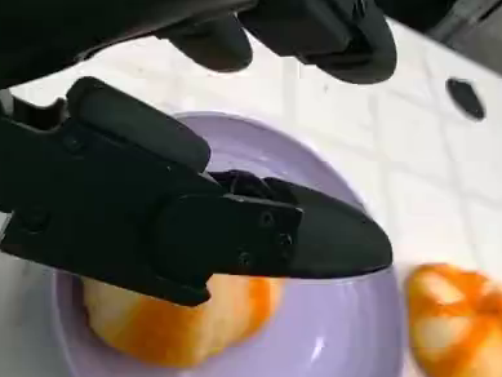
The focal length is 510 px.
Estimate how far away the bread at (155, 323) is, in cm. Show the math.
Physical size ~ 8.2 cm
Edges: (89, 325), (269, 320)
Size in the image = sqrt((269 - 89)**2 + (325 - 320)**2) = 180 px
Depth = focal length * physical size / size in the image = 510 * 8.2 / 180 = 23.2 cm
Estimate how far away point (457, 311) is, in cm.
31.5
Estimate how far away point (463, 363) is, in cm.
29.8
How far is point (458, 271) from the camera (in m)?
0.354
